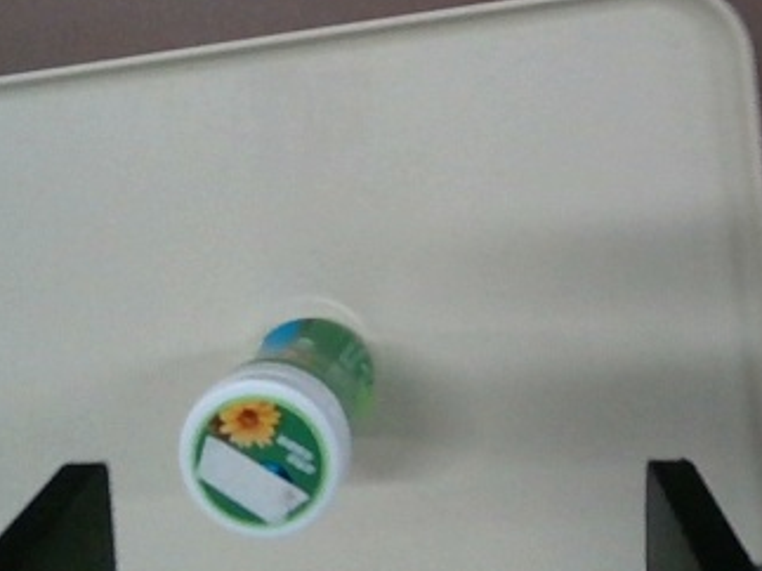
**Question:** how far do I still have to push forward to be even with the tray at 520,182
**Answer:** 21.5 cm

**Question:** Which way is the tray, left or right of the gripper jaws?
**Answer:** right

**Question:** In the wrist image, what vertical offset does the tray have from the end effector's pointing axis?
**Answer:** up: 1.5 cm

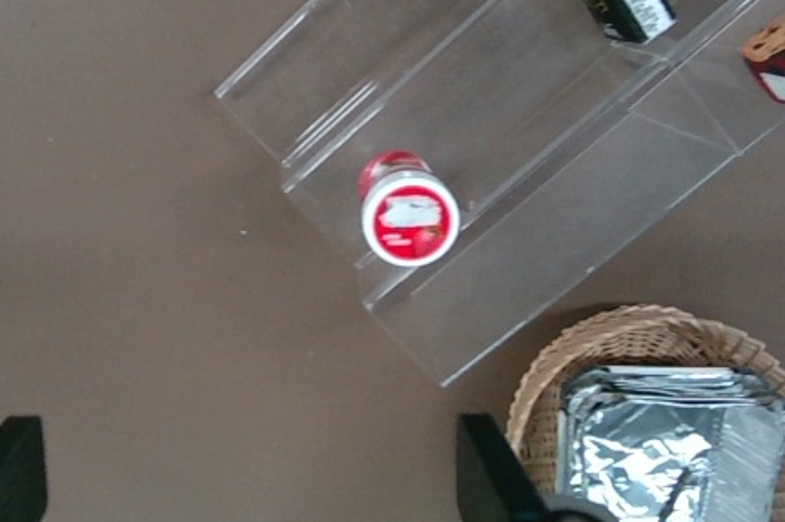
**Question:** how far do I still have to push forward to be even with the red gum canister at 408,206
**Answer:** 24.8 cm

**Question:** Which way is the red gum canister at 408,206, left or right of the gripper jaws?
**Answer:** right

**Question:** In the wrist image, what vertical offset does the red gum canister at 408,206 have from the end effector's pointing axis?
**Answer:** up: 0.6 cm

